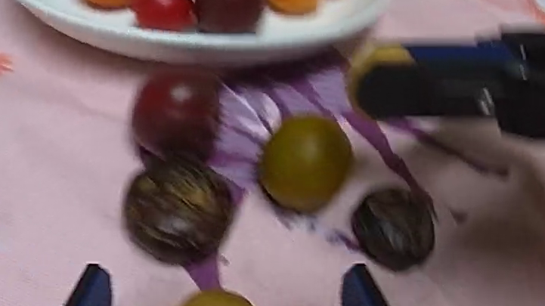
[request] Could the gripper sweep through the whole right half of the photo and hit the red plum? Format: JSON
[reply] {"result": "no"}
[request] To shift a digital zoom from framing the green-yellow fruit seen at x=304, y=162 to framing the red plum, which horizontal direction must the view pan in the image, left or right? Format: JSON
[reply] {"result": "left"}
